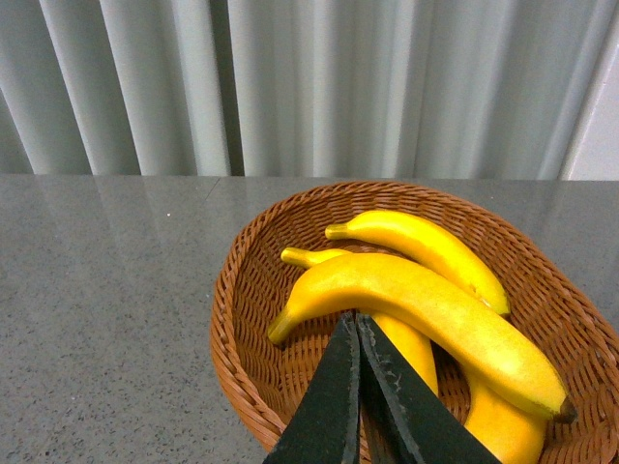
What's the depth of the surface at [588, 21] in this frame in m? 0.525 m
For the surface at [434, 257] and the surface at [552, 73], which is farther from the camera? The surface at [552, 73]
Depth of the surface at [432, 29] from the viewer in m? 0.553 m
